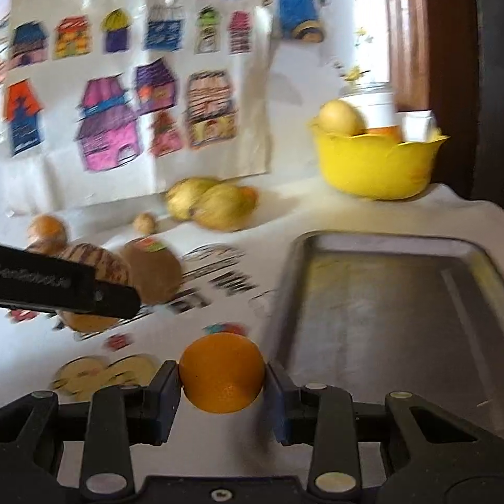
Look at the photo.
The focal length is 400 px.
From the viewpoint of someone looking out from the camera, is the yellow bowl at (x=375, y=167) on their left or right? -> right
Which half of the frame is the worse place to drop a tool that must not touch the yellow bowl at (x=375, y=167), left or right? -> right
